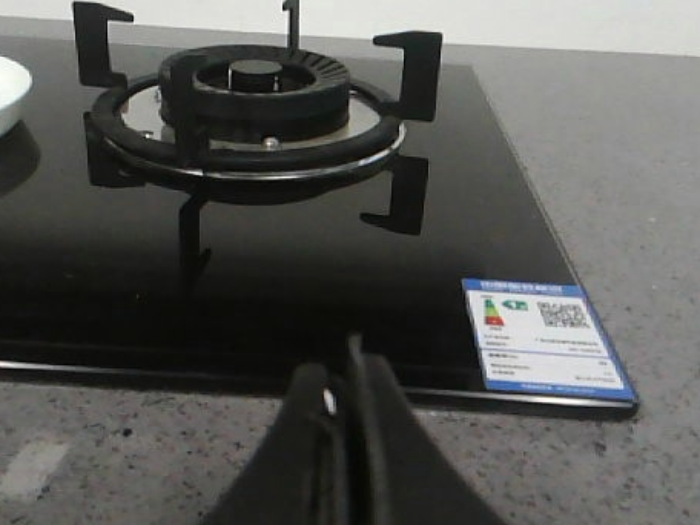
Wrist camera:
what is distance of the surface at (558, 344) to the camera
In cm, please. Roughly is fine. Reply in plain English.
=> It's roughly 26 centimetres from the lens.
Of the surface at (538, 515) and the blue energy label located at (547, 336), which one is farther from the camera? Reply in plain English.
=> The blue energy label located at (547, 336), by depth.
the surface at (585, 338) vs the surface at (381, 493), which is further away
Reply in plain English.
=> The surface at (585, 338), I'd say.
Which is the far one, the surface at (505, 340) or the surface at (643, 48)? Reply in plain English.
=> The surface at (643, 48).
Say the depth of the surface at (605, 429). In cm, please. Roughly is fine. Reply in plain English.
=> It's roughly 24 centimetres from the lens.
